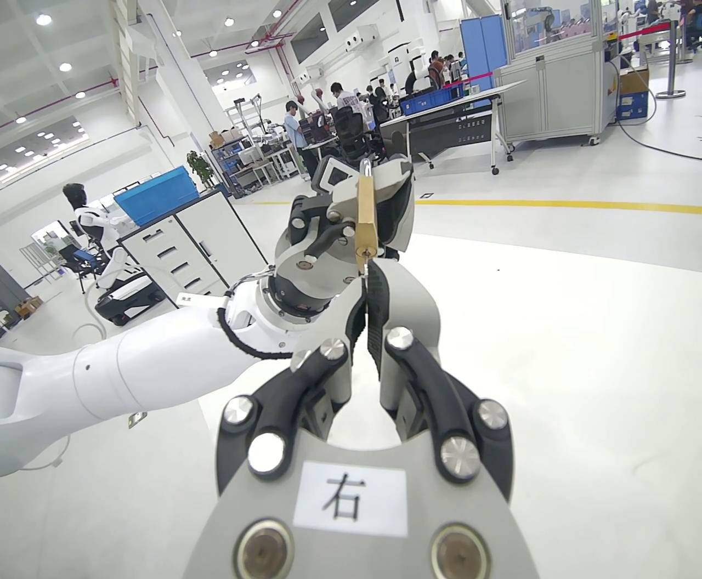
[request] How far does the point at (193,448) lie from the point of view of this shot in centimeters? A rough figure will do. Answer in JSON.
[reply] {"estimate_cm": 135}
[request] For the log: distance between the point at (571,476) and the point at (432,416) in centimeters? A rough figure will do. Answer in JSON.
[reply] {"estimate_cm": 27}
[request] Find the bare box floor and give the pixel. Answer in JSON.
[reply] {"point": null}
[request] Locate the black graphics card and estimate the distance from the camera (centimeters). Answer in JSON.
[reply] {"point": null, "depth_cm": null}
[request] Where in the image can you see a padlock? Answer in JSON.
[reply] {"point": [366, 220]}
